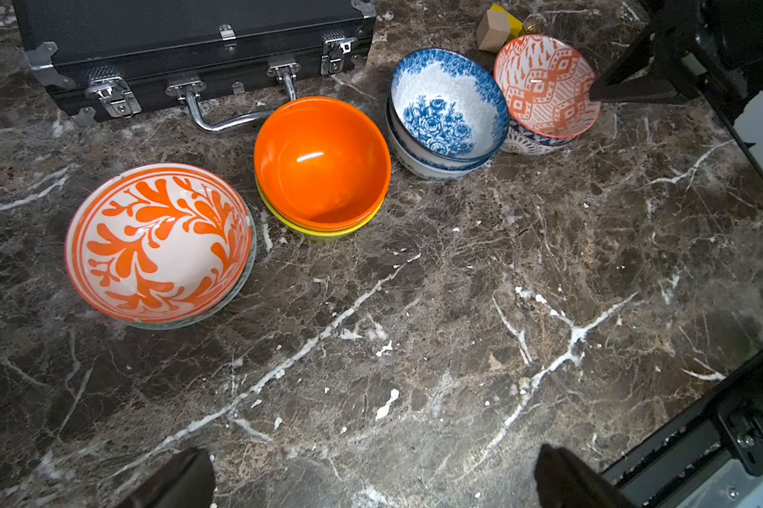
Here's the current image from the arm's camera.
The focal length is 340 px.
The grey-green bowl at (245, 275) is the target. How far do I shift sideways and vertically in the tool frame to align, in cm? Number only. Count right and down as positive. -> -9.1, 2.2
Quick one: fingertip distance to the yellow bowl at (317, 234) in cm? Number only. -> 19.8
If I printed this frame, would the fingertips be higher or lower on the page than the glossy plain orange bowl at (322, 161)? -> lower
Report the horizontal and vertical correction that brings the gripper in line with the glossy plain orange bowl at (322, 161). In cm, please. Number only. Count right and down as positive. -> -4.7, -3.1
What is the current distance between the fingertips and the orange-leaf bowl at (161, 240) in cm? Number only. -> 25.5
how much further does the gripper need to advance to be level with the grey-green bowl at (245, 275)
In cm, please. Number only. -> 15.0
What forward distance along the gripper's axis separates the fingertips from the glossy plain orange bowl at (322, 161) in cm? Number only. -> 26.0
